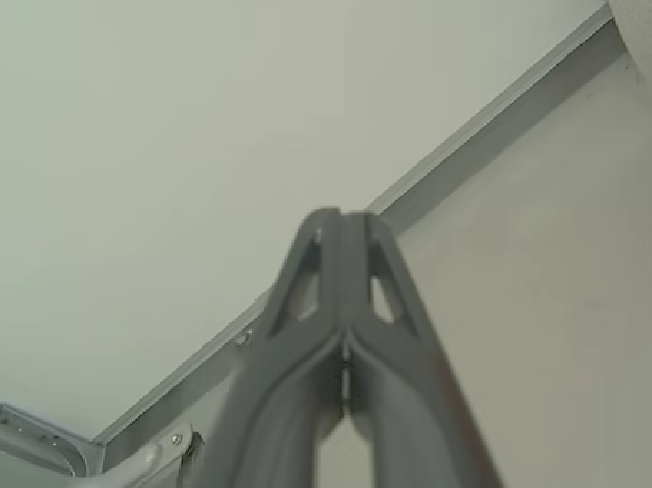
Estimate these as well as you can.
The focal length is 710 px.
the spot at pixel (586, 238) compared to the spot at pixel (165, 431), nearer: the spot at pixel (586, 238)
camera-to-spot at pixel (576, 105) distance: 0.760m
camera depth of the spot at pixel (176, 276): 0.858m
depth to the spot at pixel (603, 271): 0.631m
camera proximity the spot at pixel (128, 349) vs the spot at pixel (502, 92): the spot at pixel (502, 92)
the spot at pixel (576, 105) to the spot at pixel (502, 92) straight line: 0.084m
